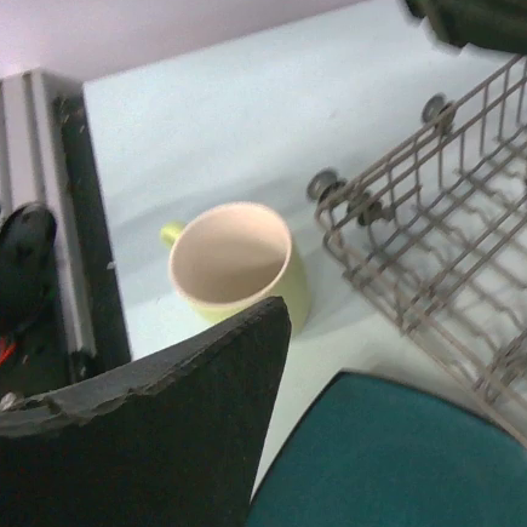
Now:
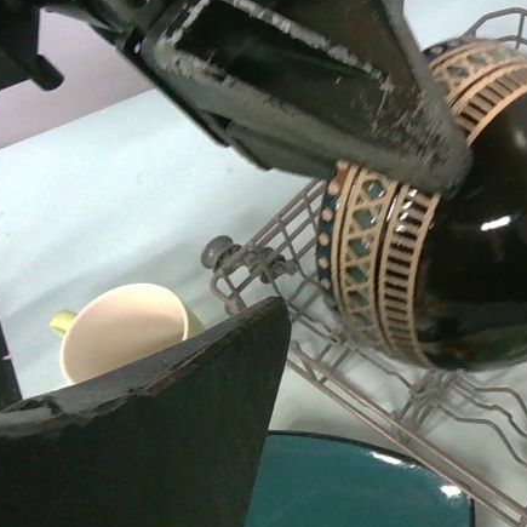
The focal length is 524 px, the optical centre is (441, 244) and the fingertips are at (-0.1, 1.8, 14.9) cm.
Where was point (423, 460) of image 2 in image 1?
[505, 423]
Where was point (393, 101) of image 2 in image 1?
out of view
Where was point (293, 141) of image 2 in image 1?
out of view
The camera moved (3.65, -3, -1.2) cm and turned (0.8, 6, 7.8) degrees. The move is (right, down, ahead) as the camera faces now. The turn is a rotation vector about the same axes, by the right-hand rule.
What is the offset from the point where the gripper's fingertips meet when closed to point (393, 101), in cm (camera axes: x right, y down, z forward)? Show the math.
Same point in image 1: out of view, so can't triangulate
Depth ≈ 13.0 cm
Right of the camera = (x − centre x) × depth / focal length = (393 − 441) × 13.0 / 524 = -1.2 cm
Down from the camera = (y − centre y) × depth / focal length = (101 − 244) × 13.0 / 524 = -3.5 cm
Offset = (right, down, depth) − fingertips = (-1.2, -3.5, 13.0) − (-0.1, 1.8, 14.9) = (-1.1, -5.3, -1.9) cm
Is that point where the fingertips would close? no
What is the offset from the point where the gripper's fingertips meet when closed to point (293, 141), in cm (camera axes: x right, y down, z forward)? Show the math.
Same point in image 1: out of view, so can't triangulate
Depth ≈ 14.3 cm
Right of the camera = (x − centre x) × depth / focal length = (293 − 441) × 14.3 / 524 = -4.0 cm
Down from the camera = (y − centre y) × depth / focal length = (141 − 244) × 14.3 / 524 = -2.8 cm
Offset = (right, down, depth) − fingertips = (-4.0, -2.8, 14.3) − (-0.1, 1.8, 14.9) = (-3.9, -4.6, -0.6) cm
Is that point where the fingertips would close? no
